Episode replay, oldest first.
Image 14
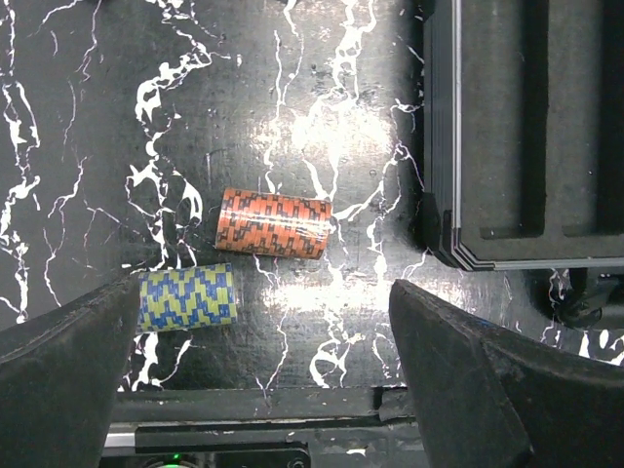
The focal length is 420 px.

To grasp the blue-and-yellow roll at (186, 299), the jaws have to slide left.
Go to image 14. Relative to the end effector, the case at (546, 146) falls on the right.
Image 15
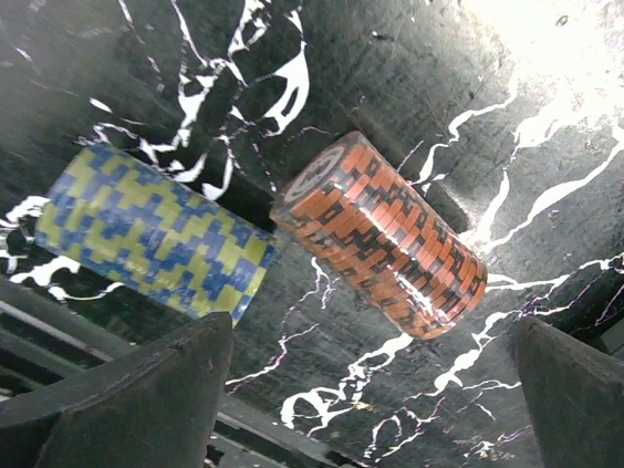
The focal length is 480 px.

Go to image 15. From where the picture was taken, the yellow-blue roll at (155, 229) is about 15cm away.
